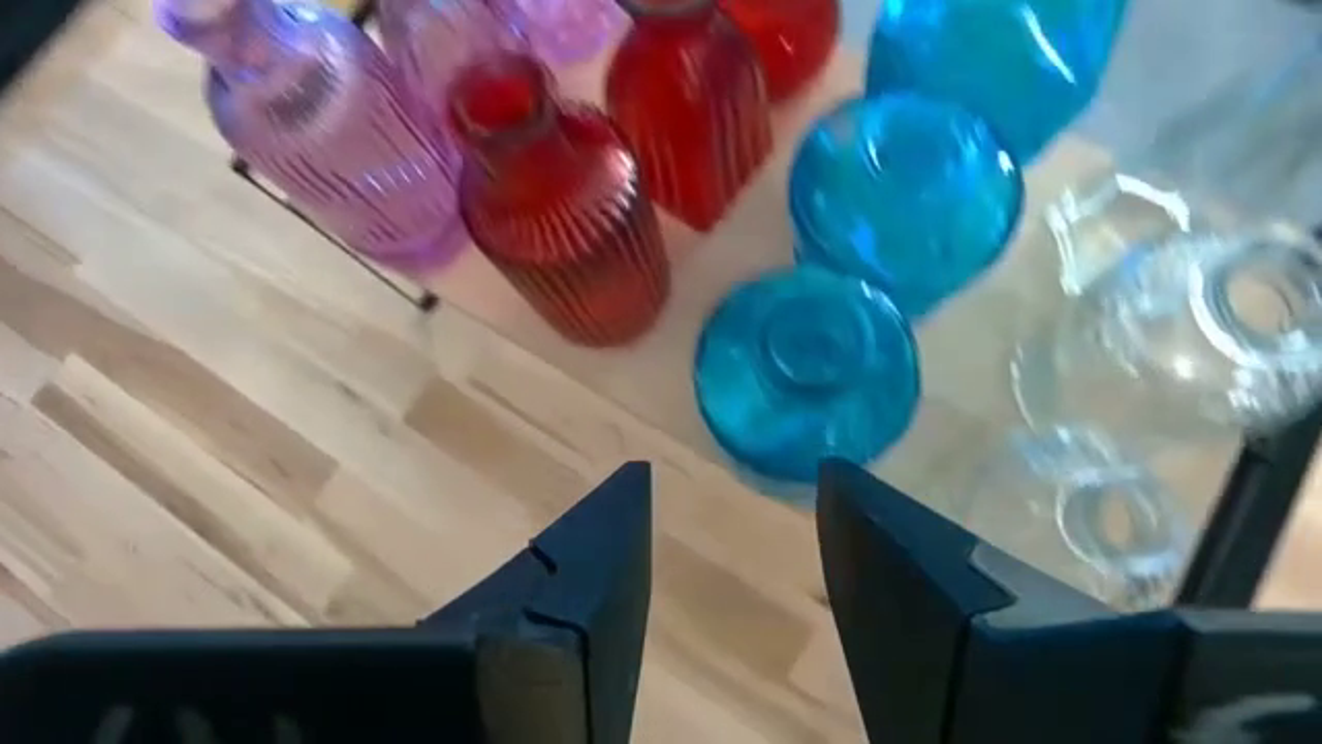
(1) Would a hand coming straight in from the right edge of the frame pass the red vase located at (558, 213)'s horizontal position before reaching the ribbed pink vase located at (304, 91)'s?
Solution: yes
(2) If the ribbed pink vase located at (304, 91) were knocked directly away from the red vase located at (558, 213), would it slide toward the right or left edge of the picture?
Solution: left
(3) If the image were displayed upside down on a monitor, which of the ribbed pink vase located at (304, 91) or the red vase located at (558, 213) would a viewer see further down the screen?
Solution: the ribbed pink vase
